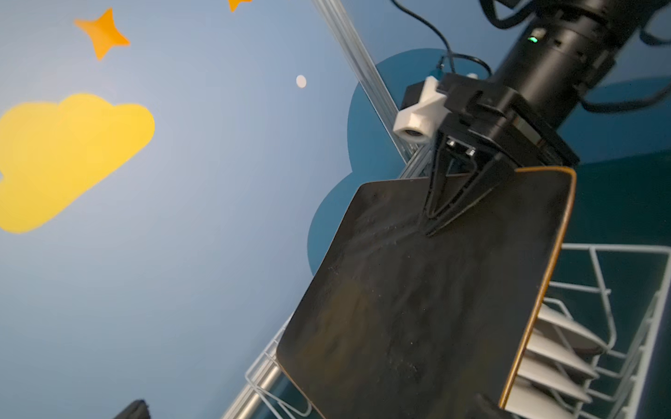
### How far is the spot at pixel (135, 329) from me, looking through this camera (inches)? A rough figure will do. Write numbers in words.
eighteen inches

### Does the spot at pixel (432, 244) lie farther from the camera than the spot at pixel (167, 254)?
no

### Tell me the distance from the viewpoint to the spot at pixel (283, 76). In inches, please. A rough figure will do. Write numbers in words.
twenty-six inches

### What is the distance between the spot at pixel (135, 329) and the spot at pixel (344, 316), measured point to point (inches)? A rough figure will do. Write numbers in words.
fifteen inches

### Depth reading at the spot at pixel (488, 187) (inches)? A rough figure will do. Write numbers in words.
nine inches

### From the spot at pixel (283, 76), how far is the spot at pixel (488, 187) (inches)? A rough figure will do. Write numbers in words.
twenty-one inches

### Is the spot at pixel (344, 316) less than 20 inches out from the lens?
yes

